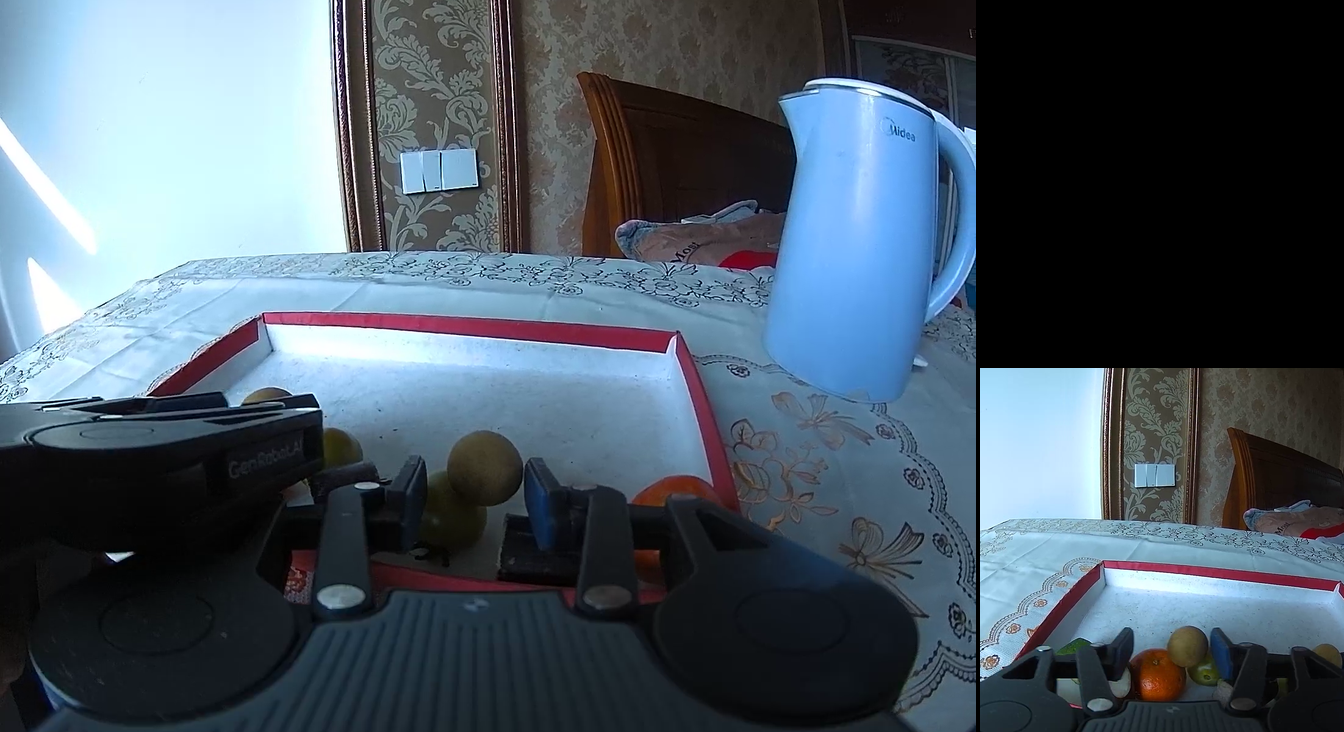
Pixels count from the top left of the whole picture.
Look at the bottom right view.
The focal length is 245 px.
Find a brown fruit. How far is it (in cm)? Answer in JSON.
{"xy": [1187, 645], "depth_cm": 15.7}
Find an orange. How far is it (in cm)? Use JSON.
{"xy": [1158, 674], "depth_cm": 15.2}
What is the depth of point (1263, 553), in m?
0.439
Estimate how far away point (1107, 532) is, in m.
0.521
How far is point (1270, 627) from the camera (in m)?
0.243
